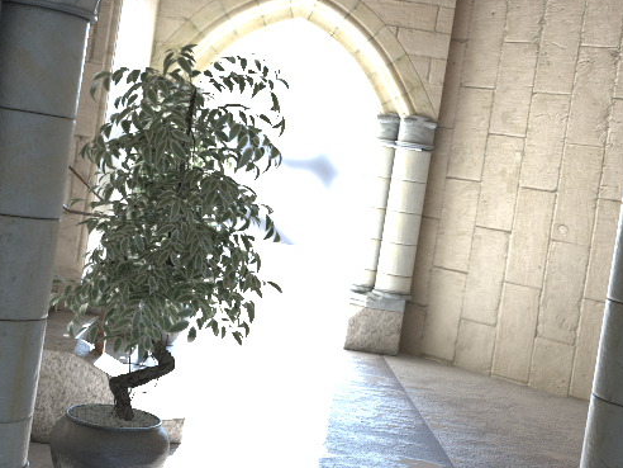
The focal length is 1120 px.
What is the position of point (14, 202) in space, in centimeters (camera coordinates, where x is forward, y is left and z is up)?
(246, 65, 7)

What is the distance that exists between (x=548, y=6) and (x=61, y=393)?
483 cm

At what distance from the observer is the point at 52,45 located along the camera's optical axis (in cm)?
246

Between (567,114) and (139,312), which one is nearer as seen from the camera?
(139,312)

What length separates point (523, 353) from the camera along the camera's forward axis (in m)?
7.87

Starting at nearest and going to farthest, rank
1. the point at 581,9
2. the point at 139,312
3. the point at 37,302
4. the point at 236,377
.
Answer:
the point at 37,302
the point at 139,312
the point at 236,377
the point at 581,9

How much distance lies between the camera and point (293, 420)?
5669 mm

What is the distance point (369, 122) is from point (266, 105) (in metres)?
0.93

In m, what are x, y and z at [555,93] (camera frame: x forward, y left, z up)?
(7.81, -1.70, 0.98)

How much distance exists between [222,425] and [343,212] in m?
4.92

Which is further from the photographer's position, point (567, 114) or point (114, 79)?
point (567, 114)

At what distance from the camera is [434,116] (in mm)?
8186

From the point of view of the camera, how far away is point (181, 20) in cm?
804

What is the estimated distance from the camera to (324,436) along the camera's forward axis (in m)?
5.42

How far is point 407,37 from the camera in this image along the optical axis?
814cm

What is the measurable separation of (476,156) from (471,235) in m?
0.58

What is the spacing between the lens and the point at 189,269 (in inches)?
143

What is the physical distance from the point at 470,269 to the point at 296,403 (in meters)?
2.53

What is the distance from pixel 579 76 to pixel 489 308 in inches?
68.9

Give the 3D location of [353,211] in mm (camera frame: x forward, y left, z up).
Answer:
(10077, -381, 206)

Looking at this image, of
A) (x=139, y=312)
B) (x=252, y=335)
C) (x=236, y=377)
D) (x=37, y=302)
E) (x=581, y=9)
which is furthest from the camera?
(x=252, y=335)

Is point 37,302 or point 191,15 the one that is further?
point 191,15

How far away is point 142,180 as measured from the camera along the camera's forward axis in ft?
12.1
